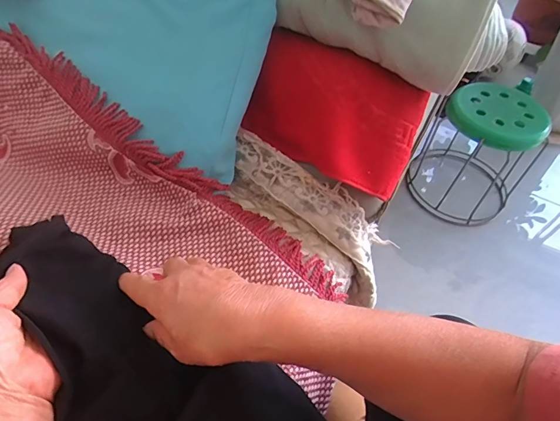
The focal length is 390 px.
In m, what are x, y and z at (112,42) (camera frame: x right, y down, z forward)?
(-0.193, -0.194, 0.446)

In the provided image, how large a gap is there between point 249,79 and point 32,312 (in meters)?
0.313

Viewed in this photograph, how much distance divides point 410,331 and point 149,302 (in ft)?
0.654

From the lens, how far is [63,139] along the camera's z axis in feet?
1.526

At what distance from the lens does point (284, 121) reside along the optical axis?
1.527ft

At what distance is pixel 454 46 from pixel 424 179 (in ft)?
4.802

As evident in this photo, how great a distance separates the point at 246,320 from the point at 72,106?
0.345 m

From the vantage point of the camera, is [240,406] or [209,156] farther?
[209,156]

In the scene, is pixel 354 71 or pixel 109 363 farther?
pixel 354 71

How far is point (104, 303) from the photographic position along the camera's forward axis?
338 mm

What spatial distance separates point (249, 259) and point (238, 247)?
0.019m

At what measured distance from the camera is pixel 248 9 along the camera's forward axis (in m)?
0.417

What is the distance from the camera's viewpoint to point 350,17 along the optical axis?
1.373 ft

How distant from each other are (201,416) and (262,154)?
290 millimetres

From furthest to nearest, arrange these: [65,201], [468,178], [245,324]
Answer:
[468,178]
[65,201]
[245,324]

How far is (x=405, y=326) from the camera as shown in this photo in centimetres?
29.1

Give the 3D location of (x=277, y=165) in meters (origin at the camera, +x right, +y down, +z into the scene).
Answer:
(-0.002, -0.055, 0.471)

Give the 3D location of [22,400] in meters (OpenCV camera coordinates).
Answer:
(-0.172, 0.127, 0.259)

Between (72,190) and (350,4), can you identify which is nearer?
(350,4)

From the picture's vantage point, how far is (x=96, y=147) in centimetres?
43.9

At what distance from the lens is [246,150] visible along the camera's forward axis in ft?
1.597

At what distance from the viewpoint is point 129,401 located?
0.296 meters

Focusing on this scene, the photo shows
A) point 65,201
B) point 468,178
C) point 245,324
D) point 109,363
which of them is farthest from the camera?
point 468,178
